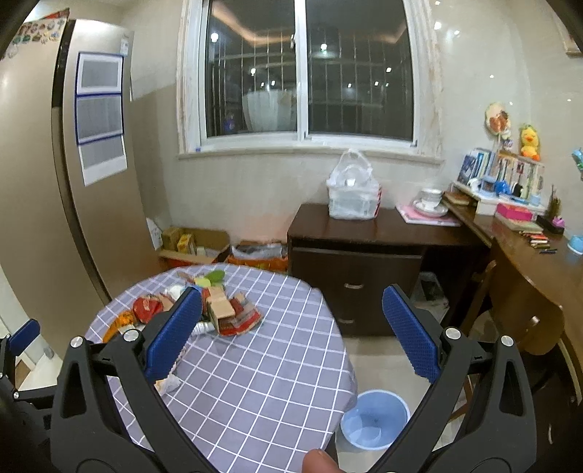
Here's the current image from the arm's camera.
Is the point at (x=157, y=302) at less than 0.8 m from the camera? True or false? true
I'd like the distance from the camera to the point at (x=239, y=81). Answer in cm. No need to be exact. That's 120 cm.
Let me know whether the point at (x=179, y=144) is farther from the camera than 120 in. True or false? false
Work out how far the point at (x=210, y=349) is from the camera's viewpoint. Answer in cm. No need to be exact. I'd estimate 34 cm.
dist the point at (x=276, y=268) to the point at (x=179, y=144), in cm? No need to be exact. Roughly 100 cm.
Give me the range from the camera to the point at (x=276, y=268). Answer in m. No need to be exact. Looks like 1.21 m.
